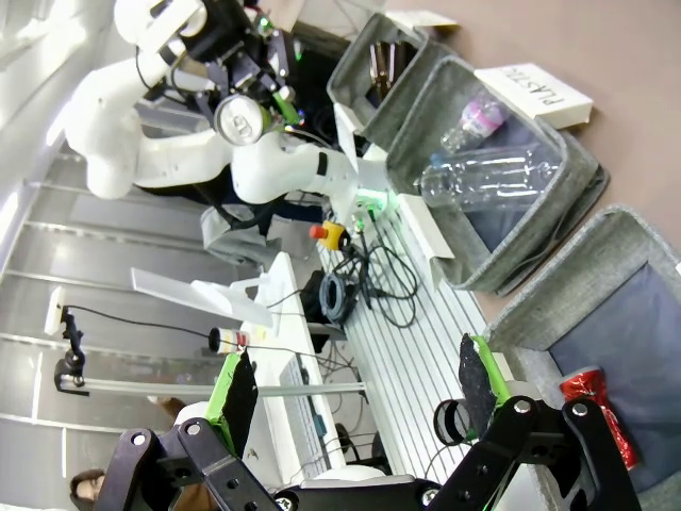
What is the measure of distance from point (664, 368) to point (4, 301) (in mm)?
3304

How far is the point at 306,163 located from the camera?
845mm

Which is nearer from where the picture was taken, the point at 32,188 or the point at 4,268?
the point at 4,268

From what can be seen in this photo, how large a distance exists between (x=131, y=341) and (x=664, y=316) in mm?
3011

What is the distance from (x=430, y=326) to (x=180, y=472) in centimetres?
74.0

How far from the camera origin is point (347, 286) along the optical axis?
1.025 meters

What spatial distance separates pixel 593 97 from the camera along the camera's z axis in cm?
38.8

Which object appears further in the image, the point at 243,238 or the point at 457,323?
the point at 243,238

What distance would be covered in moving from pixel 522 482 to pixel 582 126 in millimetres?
496

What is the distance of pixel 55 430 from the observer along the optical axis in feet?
6.141

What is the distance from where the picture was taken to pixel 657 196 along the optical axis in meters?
0.317

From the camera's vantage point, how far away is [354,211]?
983mm

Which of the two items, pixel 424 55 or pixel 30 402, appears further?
pixel 30 402

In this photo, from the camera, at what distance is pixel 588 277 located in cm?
36.0

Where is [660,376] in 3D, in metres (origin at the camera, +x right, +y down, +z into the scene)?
(0.327, 0.115, 0.288)

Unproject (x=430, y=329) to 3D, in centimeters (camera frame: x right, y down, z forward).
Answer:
(18.8, 13.7, 79.3)

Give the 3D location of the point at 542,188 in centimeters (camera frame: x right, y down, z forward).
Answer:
(24.5, -9.1, 42.4)

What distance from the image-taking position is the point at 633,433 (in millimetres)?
299

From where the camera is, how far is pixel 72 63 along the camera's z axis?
300.9cm

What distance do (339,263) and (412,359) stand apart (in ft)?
1.201

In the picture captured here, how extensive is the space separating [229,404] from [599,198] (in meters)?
0.449

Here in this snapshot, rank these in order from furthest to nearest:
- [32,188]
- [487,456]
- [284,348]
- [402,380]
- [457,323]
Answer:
1. [32,188]
2. [284,348]
3. [402,380]
4. [457,323]
5. [487,456]

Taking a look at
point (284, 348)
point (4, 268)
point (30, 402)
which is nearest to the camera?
point (284, 348)
